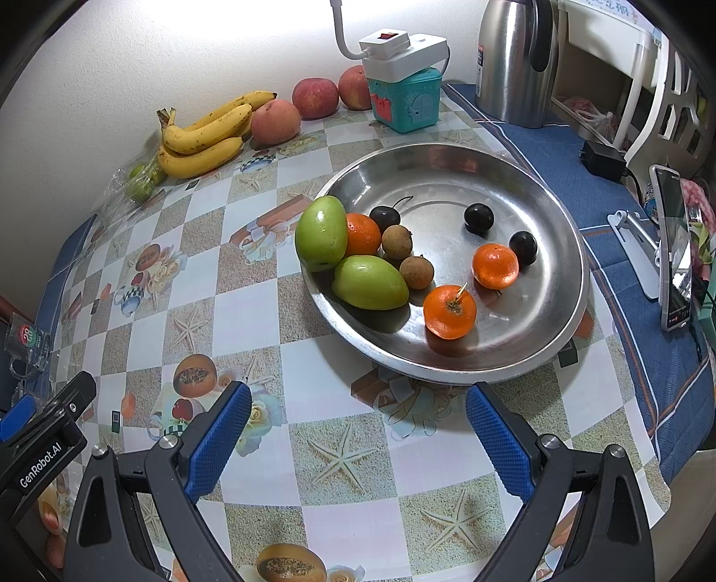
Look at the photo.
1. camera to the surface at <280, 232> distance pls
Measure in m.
0.253 meters.
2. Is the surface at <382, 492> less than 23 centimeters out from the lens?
Yes.
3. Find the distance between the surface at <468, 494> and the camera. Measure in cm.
13.8 centimeters.
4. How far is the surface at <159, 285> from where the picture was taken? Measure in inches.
10.2 inches.
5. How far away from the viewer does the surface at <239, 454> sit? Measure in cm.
17.1 centimeters.
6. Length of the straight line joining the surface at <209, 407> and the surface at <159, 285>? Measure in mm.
168 millimeters.
